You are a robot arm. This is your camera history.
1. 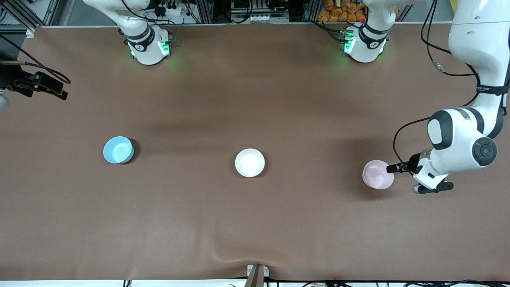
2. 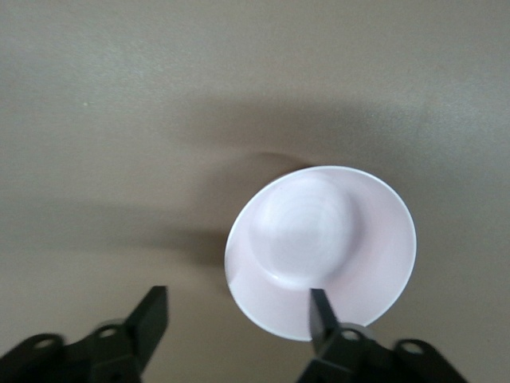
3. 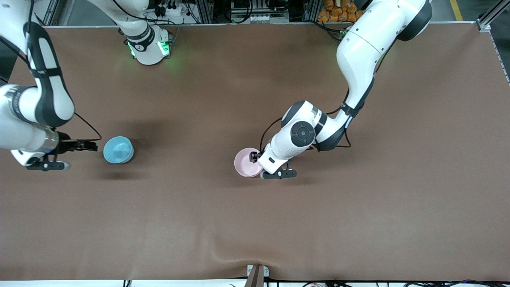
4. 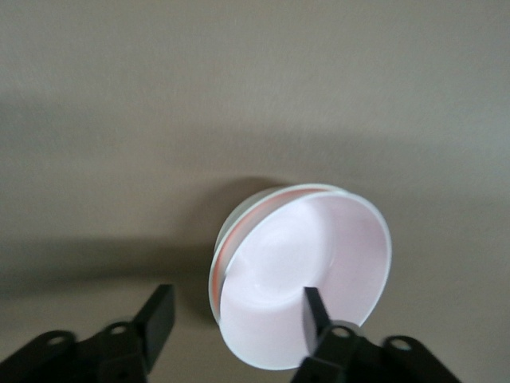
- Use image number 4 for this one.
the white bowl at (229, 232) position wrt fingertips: left 0.5 centimeters, up 4.0 centimeters, forward 1.4 centimeters
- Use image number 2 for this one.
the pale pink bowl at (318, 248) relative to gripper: right 5.6 centimeters, up 1.6 centimeters, forward 6.8 centimeters
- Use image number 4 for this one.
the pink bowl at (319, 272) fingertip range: 8.2 centimeters
